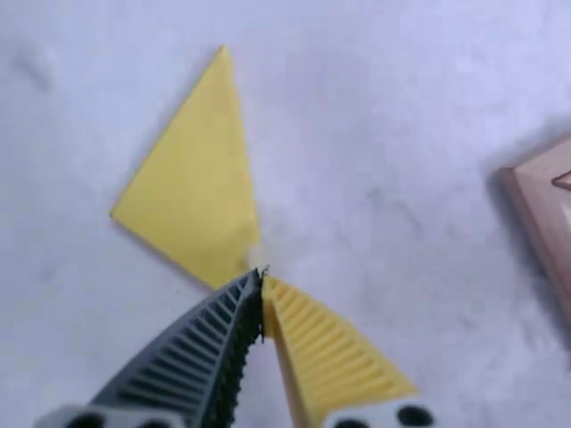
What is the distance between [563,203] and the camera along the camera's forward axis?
13.9 centimetres

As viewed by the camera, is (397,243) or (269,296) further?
(397,243)

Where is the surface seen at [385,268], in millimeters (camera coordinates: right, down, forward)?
(37, 20, 148)

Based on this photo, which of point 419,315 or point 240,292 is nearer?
point 240,292

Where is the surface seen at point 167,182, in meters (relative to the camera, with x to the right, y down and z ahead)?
(-0.040, -0.011, 0.137)

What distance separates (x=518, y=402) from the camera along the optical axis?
15.5cm

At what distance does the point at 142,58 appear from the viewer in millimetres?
138

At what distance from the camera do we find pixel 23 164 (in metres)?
0.143

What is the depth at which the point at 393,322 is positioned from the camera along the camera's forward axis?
151 millimetres

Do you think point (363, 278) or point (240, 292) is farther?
point (363, 278)

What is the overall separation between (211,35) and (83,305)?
0.352 ft

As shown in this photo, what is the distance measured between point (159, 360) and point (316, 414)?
0.121 ft

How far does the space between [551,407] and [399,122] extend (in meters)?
0.125

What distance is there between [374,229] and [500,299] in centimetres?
5.4

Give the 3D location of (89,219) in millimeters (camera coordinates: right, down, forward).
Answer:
(-70, 2, 145)

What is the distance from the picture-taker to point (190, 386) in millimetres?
84

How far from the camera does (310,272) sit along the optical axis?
14.8 centimetres

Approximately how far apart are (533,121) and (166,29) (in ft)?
0.428

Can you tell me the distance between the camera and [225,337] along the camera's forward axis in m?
0.099

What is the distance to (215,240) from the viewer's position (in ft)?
0.459

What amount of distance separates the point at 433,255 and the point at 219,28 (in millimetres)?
109
